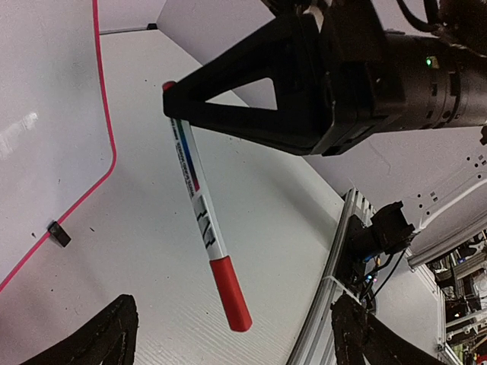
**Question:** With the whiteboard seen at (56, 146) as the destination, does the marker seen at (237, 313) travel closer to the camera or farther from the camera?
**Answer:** Farther.

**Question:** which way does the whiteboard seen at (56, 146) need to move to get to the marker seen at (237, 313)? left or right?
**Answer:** Right.

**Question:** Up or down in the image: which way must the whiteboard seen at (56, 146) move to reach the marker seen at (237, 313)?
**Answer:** Down.

